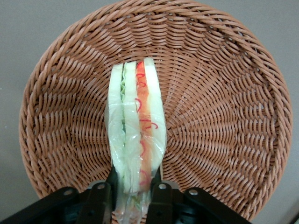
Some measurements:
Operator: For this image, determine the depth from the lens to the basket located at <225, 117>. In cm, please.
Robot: 23.2 centimetres
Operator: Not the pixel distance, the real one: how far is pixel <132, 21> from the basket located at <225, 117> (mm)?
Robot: 158 millimetres
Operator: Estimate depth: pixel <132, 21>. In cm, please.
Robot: 18.2 centimetres
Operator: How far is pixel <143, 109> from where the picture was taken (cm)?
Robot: 14.7 centimetres
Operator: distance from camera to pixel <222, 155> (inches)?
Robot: 9.5 inches
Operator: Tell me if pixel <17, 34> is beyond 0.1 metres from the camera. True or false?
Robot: True
